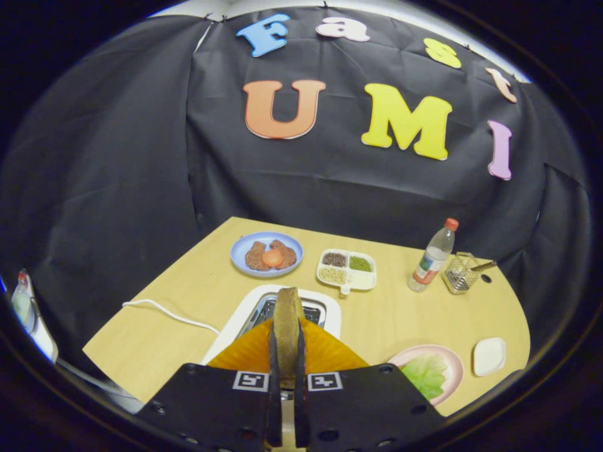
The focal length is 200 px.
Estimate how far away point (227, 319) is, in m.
0.351
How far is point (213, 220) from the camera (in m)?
0.882
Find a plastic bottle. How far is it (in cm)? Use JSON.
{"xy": [441, 243], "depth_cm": 38.0}
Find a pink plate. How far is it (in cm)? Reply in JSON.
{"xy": [405, 356], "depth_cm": 25.7}
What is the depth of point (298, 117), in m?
0.649
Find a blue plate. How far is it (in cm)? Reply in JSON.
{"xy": [266, 237], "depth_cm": 63.6}
